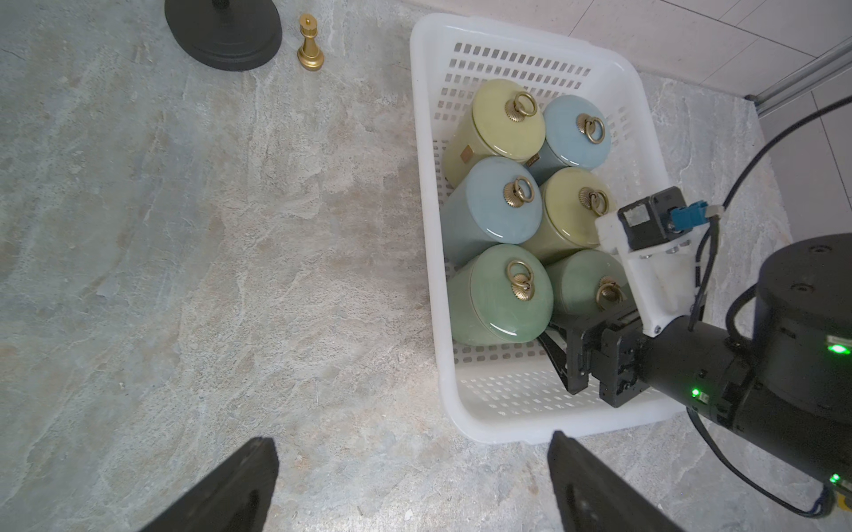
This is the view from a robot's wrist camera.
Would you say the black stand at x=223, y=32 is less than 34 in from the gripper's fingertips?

yes

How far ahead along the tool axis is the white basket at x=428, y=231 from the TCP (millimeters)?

approximately 157 mm

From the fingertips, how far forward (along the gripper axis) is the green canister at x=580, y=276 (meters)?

approximately 0.174 m

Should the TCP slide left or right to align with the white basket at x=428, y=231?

right

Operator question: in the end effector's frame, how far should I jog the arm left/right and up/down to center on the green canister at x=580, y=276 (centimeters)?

right: 14.7 cm and down: 3.1 cm

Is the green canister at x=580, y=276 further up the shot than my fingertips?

yes

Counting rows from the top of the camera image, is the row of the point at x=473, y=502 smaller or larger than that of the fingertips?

larger

